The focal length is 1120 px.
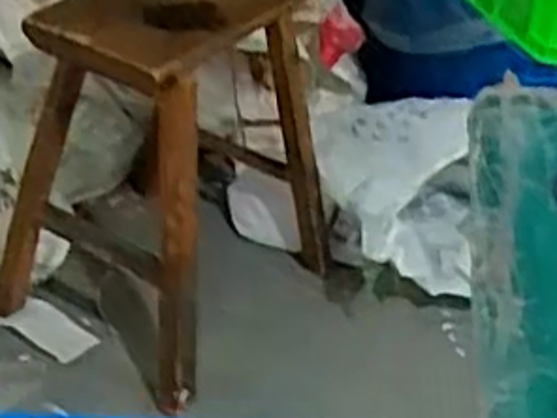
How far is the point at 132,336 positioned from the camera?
1657mm

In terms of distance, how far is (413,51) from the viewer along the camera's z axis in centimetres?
180.2

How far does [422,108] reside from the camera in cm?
153.7

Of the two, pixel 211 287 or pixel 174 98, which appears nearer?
pixel 174 98

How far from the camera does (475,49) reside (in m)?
1.693

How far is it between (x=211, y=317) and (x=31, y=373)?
0.337 m

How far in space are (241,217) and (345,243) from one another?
18.7 centimetres

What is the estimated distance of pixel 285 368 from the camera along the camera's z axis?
1.709m

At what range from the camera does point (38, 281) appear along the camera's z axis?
1.643 metres

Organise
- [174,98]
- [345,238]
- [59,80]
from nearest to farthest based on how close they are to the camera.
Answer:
[174,98]
[59,80]
[345,238]

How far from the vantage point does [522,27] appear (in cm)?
152.5

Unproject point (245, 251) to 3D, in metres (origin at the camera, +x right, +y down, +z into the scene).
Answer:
(-0.052, 0.067, 1.785)

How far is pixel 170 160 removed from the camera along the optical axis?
1337 mm

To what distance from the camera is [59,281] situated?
1643 millimetres

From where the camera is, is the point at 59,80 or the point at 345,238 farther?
the point at 345,238

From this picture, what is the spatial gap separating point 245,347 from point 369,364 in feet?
0.648

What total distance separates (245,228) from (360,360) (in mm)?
281

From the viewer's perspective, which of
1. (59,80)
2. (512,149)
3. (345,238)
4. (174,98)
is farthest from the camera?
(345,238)

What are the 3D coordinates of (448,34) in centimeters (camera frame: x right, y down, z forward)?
(26.6, -27.2, 172.7)

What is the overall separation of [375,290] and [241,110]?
0.388m

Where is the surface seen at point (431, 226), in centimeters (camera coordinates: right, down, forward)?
(23.2, 2.7, 168.5)

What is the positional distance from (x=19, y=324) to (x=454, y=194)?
651mm

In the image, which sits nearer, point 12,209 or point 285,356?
point 12,209
